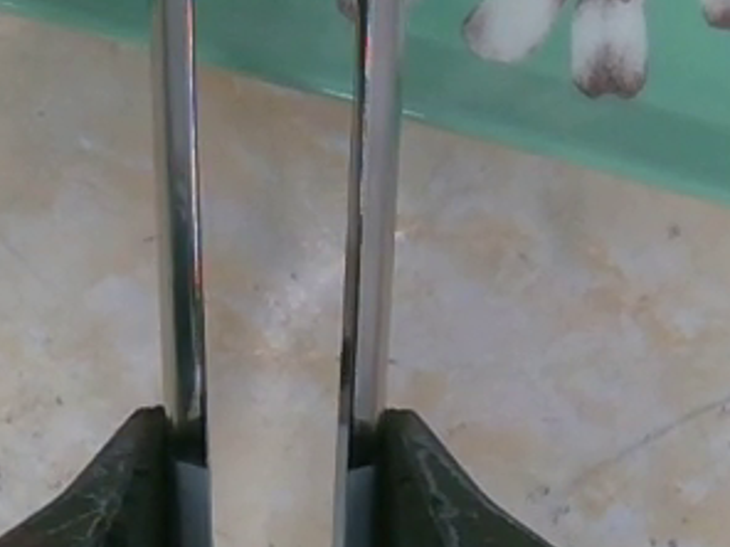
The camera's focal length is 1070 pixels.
(1) is pixel [112, 516] more distant from the lens than pixel [526, 11]
Solution: No
(2) Distance, pixel [99, 412] to pixel [371, 439]? (in millimeters) No need to be exact.
Solution: ~74 millimeters
(3) Find the distance between pixel [151, 521] and the camera. (in millimeters) No need to be exact.
Solution: ~99 millimeters
(4) Measure the straight-line distance from pixel [526, 11] to pixel [681, 538]. (in millimeters) No need to be exact.
Solution: ~118 millimeters
(5) depth of pixel [681, 538]
(in millimeters) No need to be exact.
Solution: ~228 millimeters
